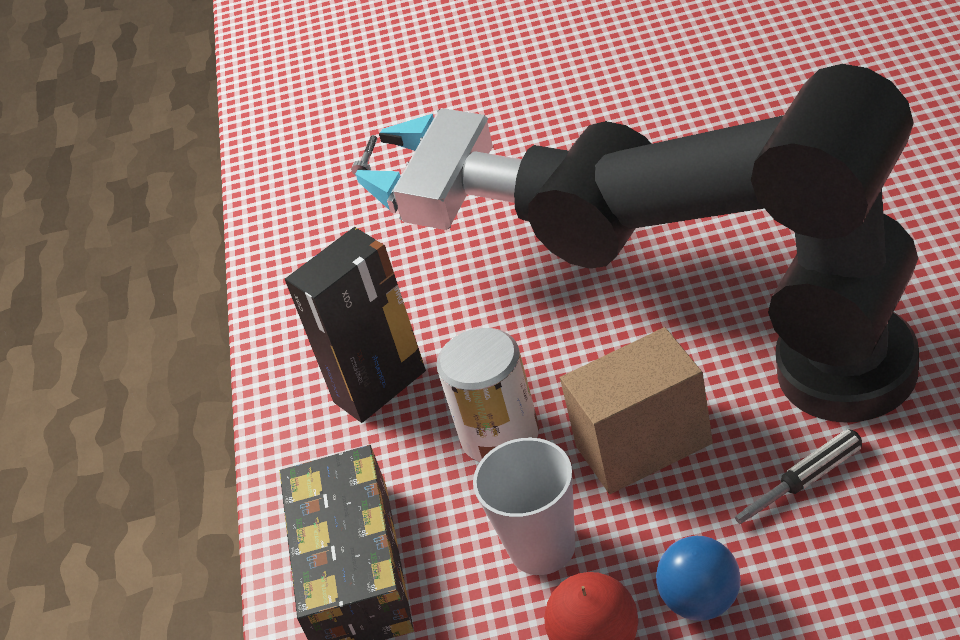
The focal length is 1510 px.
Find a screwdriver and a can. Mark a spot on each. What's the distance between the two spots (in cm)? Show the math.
Screwdriver: pixel (807, 471), depth ~ 127.6 cm
Can: pixel (486, 390), depth ~ 130.1 cm
Difference across the image ~ 27.9 cm
Depth difference = 130.1 - 127.6 = 2.5 cm
Distance = sqrt(difference across the image**2 + depth difference**2) = sqrt(27.9**2 + 2.5**2) = 28.0 cm
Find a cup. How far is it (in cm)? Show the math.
Position in the image: (525, 489)
Opposite edges: (520, 438), (527, 572)
Size in the image = sqrt((527 - 520)**2 + (572 - 438)**2) = 134 px
Actual size ~ 11.4 cm
Distance from the camera = focal length * actual size / size in the image = 1510 * 11.4 / 134 = 128.5 cm
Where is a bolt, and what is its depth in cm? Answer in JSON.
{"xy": [365, 157], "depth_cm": 150.0}
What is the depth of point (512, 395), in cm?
132.0
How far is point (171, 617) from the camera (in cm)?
246.6
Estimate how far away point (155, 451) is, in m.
2.74
